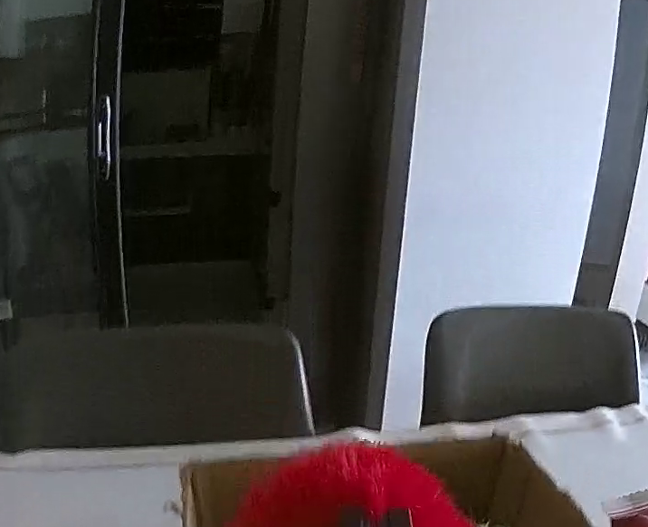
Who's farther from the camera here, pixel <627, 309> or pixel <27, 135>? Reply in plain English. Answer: Of the two, pixel <627, 309> and pixel <27, 135>, the farther is pixel <627, 309>.
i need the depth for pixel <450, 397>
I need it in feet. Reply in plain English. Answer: The image puts pixel <450, 397> at a depth of 2.3 ft.
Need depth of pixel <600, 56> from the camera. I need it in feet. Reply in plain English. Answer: Pixel <600, 56> appears at a camera distance of 4.6 ft.
